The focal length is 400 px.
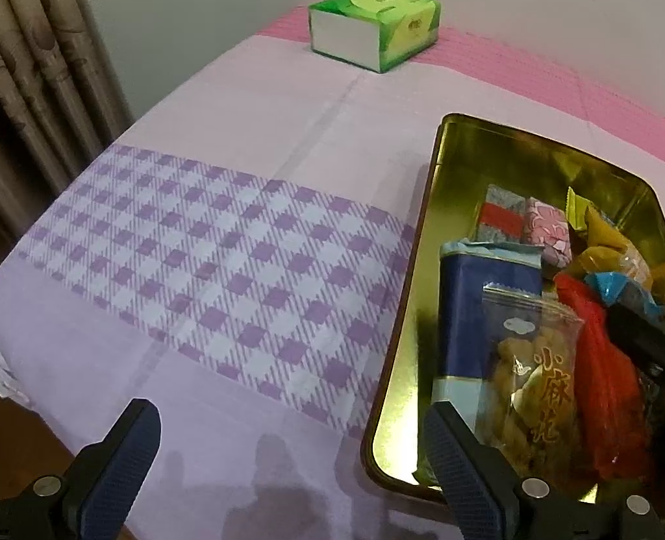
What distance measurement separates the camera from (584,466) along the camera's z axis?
0.452 feet

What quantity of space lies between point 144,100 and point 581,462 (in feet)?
3.363

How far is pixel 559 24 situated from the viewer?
1.281ft

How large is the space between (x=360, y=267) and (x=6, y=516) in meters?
0.209

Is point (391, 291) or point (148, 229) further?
point (148, 229)

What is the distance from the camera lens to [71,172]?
78.5 centimetres

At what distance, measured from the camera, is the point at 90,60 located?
27.77 inches

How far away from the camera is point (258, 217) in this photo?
0.848 feet

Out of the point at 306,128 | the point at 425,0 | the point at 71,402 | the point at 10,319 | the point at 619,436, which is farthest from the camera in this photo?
the point at 425,0

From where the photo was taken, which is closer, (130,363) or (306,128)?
(130,363)

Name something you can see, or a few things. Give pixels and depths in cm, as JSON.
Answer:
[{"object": "gold metal tin", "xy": [482, 148], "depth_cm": 26.7}, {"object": "green tissue box", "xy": [375, 26], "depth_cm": 34.1}, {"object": "dark blue packet", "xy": [475, 311], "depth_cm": 17.8}, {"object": "table", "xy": [222, 272], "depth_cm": 23.4}, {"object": "red packet", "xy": [606, 383], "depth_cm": 15.5}]

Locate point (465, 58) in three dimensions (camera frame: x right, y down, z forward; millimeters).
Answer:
(165, -254, 414)

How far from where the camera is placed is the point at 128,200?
0.896 feet

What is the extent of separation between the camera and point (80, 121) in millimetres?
756

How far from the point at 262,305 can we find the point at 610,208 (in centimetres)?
27.3

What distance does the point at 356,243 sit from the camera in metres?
0.245

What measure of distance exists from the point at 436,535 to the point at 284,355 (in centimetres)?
12.0

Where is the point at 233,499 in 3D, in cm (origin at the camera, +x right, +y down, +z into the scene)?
(-4.5, 10.8, 16.2)
